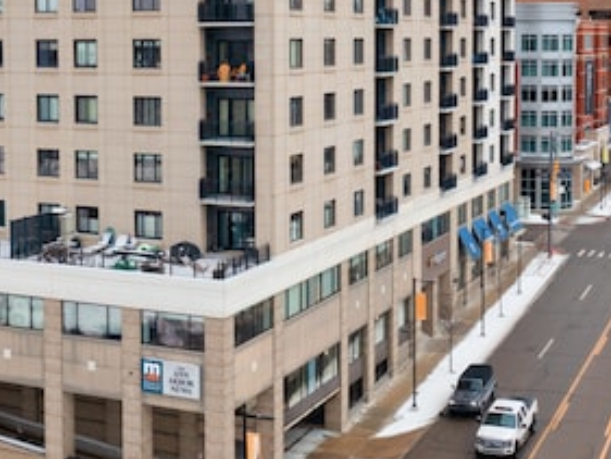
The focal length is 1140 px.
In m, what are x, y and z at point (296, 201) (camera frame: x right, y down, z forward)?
(-0.37, -1.20, 47.65)

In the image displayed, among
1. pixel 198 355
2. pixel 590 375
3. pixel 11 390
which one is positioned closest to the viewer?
pixel 198 355

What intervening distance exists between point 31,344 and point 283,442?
36.4 ft

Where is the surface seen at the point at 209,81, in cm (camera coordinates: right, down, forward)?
(-387, -598, 4553)

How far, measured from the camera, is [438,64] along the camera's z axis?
67.2 meters

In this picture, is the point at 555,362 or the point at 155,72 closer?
the point at 155,72

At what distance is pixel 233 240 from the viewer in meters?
47.7

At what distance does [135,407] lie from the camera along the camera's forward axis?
42.3 m

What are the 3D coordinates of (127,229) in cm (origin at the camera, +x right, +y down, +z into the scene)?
(-756, 0, 4786)

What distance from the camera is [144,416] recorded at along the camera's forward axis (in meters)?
42.4

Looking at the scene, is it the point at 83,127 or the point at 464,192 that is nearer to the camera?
the point at 83,127

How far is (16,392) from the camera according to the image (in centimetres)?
4911

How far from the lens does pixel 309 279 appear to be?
48742mm

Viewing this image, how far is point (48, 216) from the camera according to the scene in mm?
46784

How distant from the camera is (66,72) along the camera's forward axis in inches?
1888

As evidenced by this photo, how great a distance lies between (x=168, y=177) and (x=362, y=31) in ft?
43.0

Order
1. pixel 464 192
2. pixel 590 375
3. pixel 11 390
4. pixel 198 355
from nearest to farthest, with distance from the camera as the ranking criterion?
pixel 198 355 → pixel 11 390 → pixel 590 375 → pixel 464 192

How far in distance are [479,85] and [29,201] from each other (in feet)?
120

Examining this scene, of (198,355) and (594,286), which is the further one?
(594,286)

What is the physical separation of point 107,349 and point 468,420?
1806cm

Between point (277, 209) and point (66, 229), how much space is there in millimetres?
9670

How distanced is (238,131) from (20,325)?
38.2 feet

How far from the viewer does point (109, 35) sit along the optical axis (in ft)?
154
